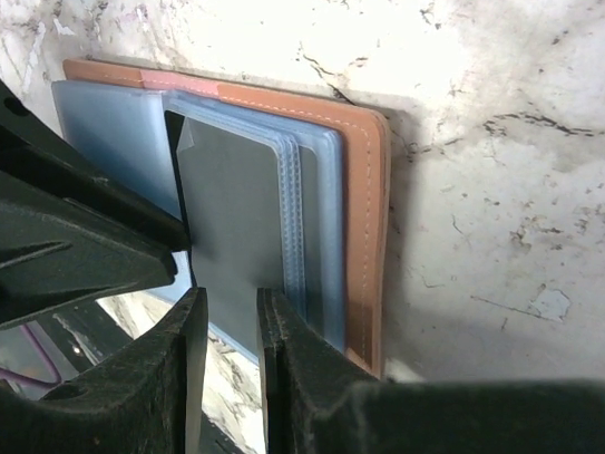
measured distance pixel <387, 312> to pixel <81, 117> (millimeters) = 139
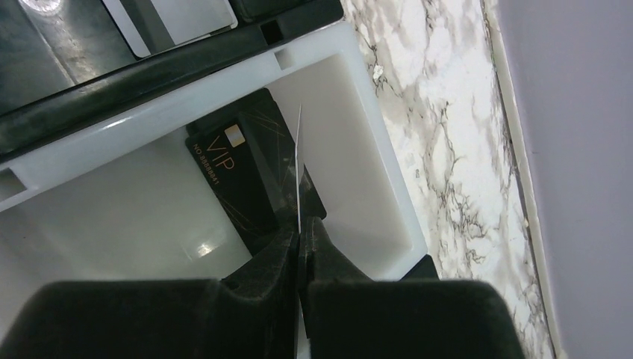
measured distance pixel <419, 322> to pixel <583, 203> (millimeters) = 435
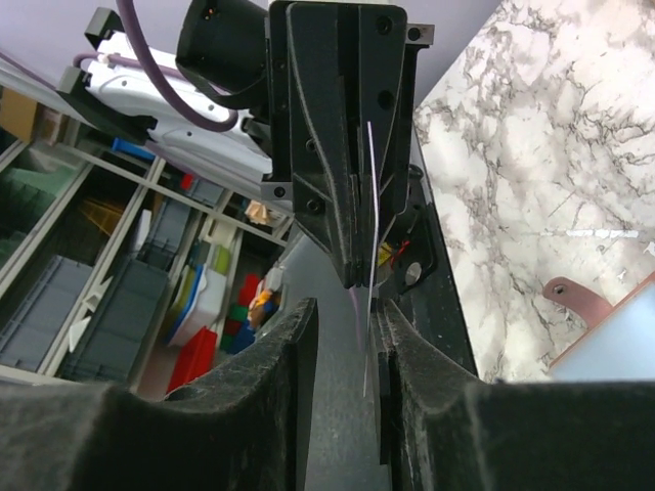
measured distance pixel <147, 308> to pixel <343, 226> (millimeters) = 2145
